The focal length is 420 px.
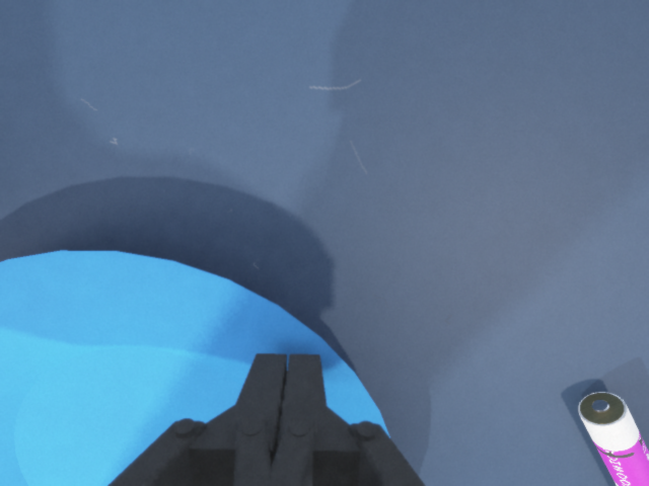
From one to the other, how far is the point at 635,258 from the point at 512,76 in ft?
0.23

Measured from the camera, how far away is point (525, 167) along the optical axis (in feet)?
0.40

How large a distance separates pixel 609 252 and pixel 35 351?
187mm

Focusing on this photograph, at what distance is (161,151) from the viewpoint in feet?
0.40

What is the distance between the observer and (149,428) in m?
0.15

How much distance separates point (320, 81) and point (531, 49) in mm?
57

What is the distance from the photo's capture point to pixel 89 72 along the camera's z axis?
117mm

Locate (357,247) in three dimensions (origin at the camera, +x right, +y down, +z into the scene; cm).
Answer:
(1.0, 0.1, 13.1)

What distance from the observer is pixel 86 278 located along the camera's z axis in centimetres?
12.1

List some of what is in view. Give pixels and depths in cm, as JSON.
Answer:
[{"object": "plate", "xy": [131, 359], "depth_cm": 14.2}, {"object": "battery", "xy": [616, 437], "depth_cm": 13.4}]

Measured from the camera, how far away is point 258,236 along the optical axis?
13.1cm

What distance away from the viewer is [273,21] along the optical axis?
11.1cm

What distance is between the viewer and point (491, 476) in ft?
0.52

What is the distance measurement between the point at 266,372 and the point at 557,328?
9.6 centimetres

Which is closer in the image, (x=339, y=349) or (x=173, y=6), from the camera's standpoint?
(x=173, y=6)

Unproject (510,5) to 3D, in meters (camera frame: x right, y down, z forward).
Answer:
(0.048, -0.062, 0.108)
